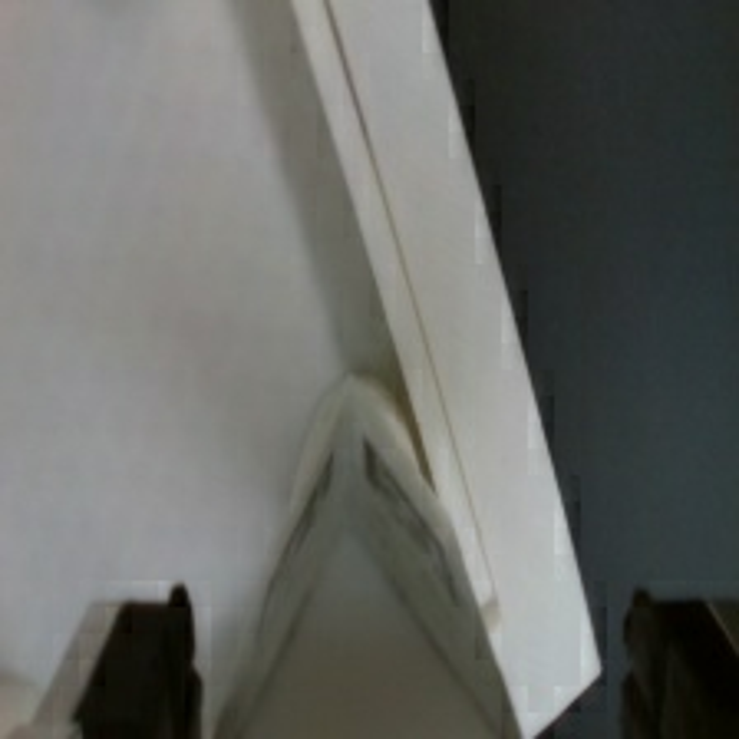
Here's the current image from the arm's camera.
Which is more close to camera, pixel (324, 77) or pixel (635, 529)? Use a full sentence.

Between pixel (324, 77) and pixel (635, 529), the one closer to the camera is pixel (324, 77).

What's the spatial distance between pixel (635, 529) and pixel (668, 575)? Give it in m. Use a full sentence.

From pixel (635, 529) to pixel (668, 575) it is 0.014 metres.

Report the depth value at pixel (516, 677). Give it in m. Use a full sentence.

Measured from the camera, pixel (516, 677) is 0.130 metres away.

Tell me the distance between the camera and pixel (216, 361). Give it in m. Use a full sentence.

The depth of pixel (216, 361) is 0.149 metres.

